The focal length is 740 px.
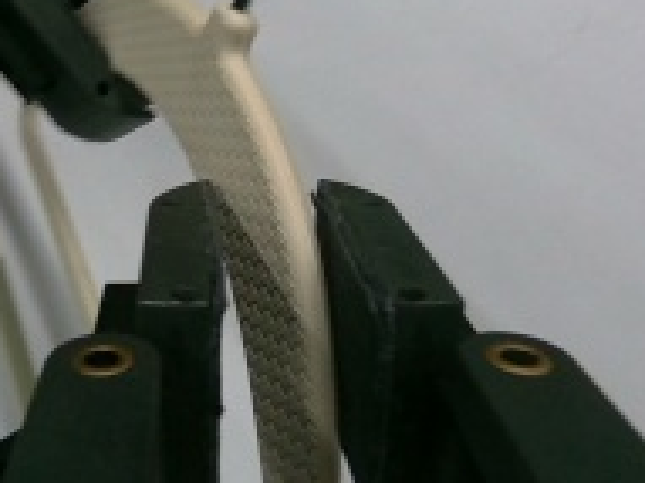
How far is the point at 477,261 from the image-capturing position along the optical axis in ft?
0.878

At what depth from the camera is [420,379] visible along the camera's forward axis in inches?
3.05

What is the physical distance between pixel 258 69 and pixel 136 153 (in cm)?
7.4

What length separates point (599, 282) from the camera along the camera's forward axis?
10.58 inches

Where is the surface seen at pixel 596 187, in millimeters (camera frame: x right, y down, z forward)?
(102, -21, 297)

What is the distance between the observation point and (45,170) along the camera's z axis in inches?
10.39

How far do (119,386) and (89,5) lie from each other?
0.101m

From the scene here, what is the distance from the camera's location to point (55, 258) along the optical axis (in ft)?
0.803

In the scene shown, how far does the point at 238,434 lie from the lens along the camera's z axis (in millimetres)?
218

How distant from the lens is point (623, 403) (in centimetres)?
24.0

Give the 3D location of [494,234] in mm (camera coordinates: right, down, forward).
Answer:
(60, -3, 276)

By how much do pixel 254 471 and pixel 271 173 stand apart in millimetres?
144

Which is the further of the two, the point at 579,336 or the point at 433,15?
the point at 433,15

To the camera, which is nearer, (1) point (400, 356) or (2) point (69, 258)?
(1) point (400, 356)

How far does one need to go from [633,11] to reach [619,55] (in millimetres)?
40

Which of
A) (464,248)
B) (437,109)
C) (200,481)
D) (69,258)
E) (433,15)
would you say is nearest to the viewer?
(200,481)

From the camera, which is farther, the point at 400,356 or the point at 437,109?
the point at 437,109

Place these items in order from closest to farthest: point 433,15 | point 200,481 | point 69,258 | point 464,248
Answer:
point 200,481 → point 69,258 → point 464,248 → point 433,15

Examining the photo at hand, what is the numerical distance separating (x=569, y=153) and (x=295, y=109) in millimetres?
109

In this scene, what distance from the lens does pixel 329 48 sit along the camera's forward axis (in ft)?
1.097

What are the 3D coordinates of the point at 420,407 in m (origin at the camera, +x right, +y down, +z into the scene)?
(0.010, 0.017, 0.078)

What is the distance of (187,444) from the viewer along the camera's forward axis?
75 millimetres

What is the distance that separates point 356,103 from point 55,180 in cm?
12.9
